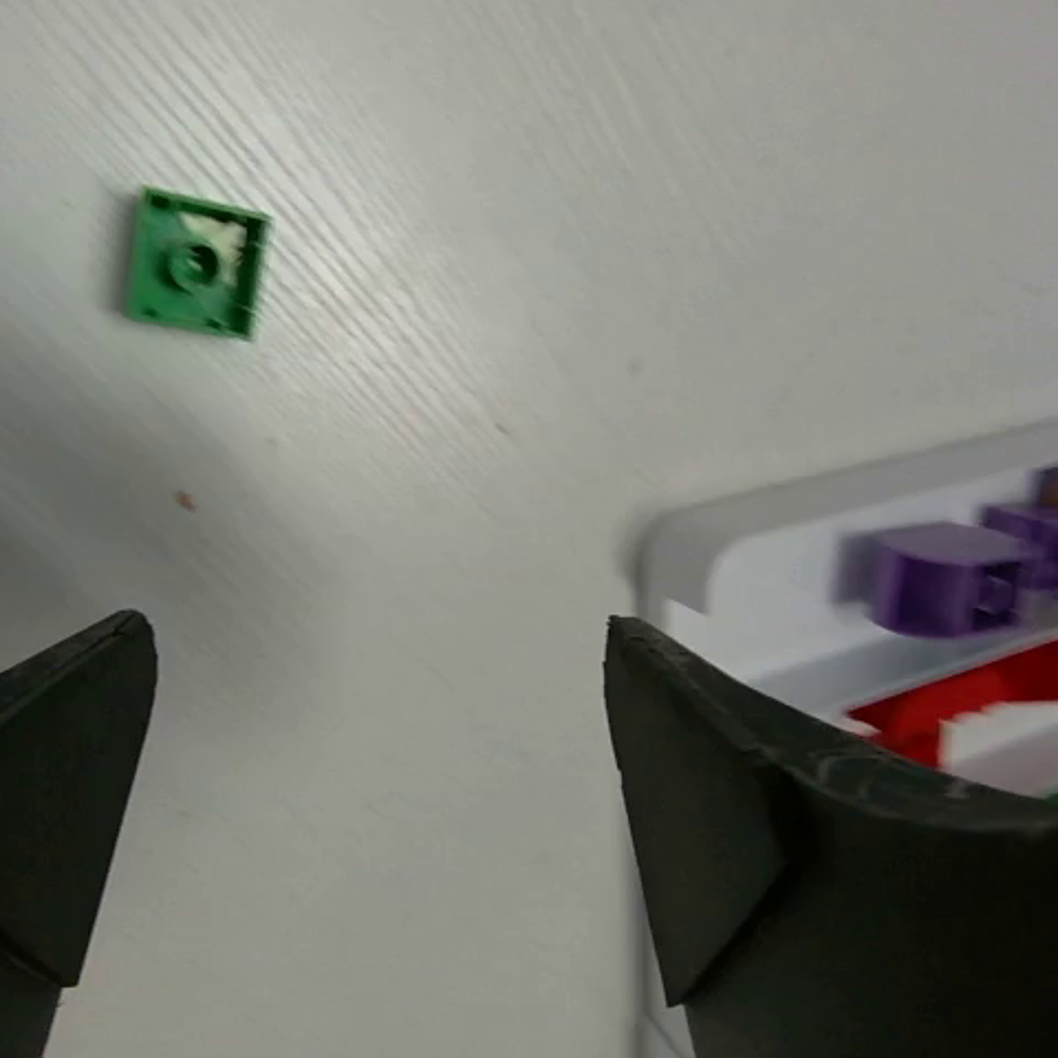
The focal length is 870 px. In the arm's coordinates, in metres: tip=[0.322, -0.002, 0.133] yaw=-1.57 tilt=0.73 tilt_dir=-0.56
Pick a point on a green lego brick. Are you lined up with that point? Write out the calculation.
Green lego brick: at (195, 265)
Going straight down, the gripper lands at: (217, 490)
Offset right in the picture ≈ -0.005 m
Offset up in the picture ≈ 0.063 m
Picture right, in the arm's axes = (cos(yaw), sin(yaw)) = (cos(-1.57), sin(-1.57)) = (0.001, -1.000)
Picture up, in the arm's axes = (-sin(yaw), cos(yaw)) = (1.000, 0.001)
Move = offset right · picture right + offset up · picture up = -0.005 · (0.001, -1.000) + 0.063 · (1.000, 0.001) = (0.063, 0.005) m
Target = tip + move = (0.322, -0.002) + (0.063, 0.005) = (0.385, 0.003) m
Length of the move = √(0.063² + 0.005²) = 0.063 m
Lined up (within 0.02 m)? 0.063 ≥ 0.02, so no
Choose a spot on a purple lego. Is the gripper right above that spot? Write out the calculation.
Purple lego: at (948, 578)
Going straight down, the gripper lands at: (217, 490)
Offset right in the picture ≈ 0.250 m
Offset up in the picture ≈ -0.045 m
Picture right, in the arm's axes = (cos(yaw), sin(yaw)) = (cos(-1.57), sin(-1.57)) = (0.001, -1.000)
Picture up, in the arm's axes = (-sin(yaw), cos(yaw)) = (1.000, 0.001)
Move = offset right · picture right + offset up · picture up = 0.250 · (0.001, -1.000) + (-0.045) · (1.000, 0.001) = (-0.045, -0.250) m
Target = tip + move = (0.322, -0.002) + (-0.045, -0.250) = (0.277, -0.252) m
Length of the move = √((-0.045)² + (-0.250)²) = 0.254 m
Lined up (within 0.02 m)? 0.254 ≥ 0.02, so no
